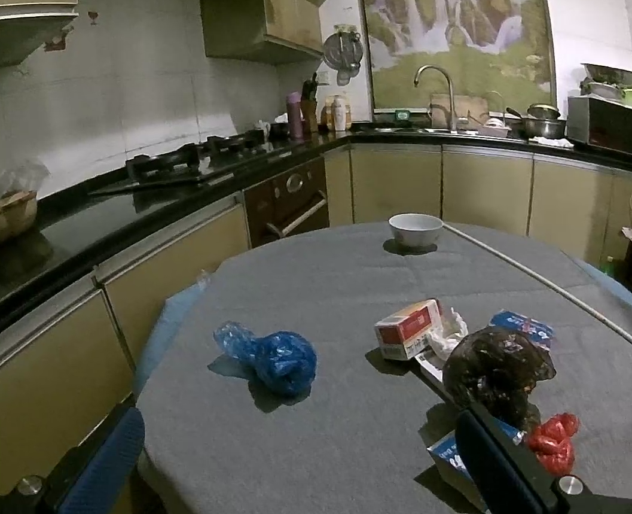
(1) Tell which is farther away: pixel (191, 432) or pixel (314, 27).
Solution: pixel (314, 27)
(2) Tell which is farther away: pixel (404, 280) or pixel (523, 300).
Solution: pixel (404, 280)
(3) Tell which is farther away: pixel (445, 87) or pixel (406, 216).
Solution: pixel (445, 87)
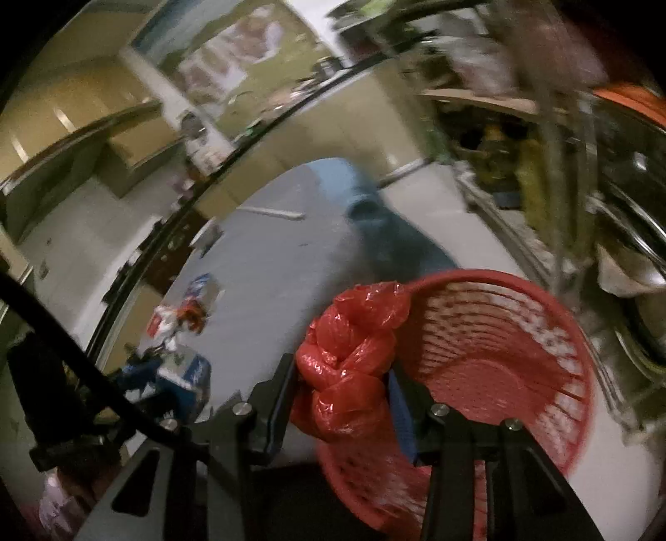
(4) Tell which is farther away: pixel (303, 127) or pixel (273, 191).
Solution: pixel (303, 127)
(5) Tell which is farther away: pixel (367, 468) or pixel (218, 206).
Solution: pixel (218, 206)
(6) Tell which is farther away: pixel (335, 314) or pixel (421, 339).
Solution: pixel (421, 339)
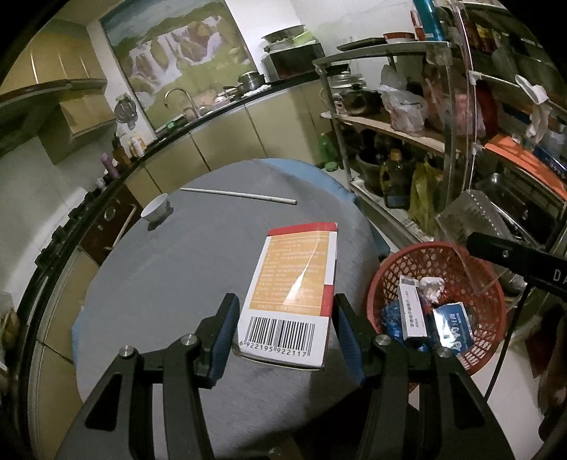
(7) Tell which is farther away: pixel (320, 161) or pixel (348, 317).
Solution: pixel (320, 161)
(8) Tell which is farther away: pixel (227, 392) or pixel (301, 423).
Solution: pixel (227, 392)
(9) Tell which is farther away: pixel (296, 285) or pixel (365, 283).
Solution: pixel (365, 283)
